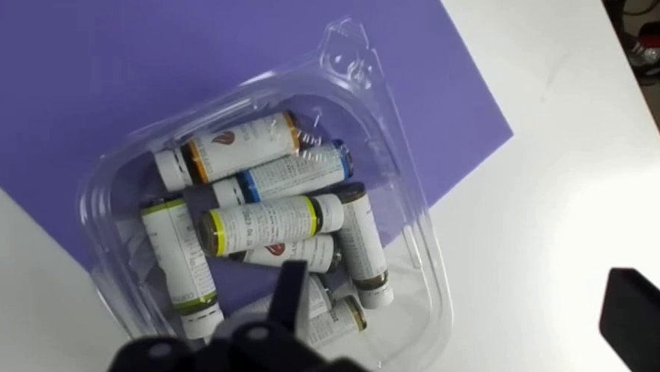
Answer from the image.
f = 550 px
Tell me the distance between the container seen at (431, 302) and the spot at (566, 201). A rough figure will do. 12 cm
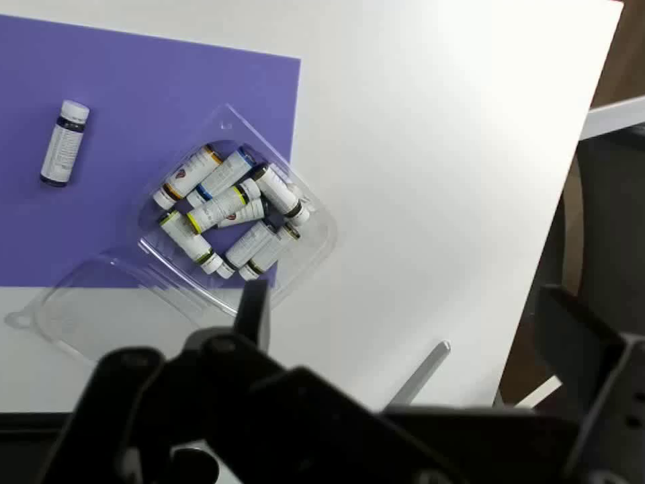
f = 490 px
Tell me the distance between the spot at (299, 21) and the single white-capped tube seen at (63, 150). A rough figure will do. 25 cm
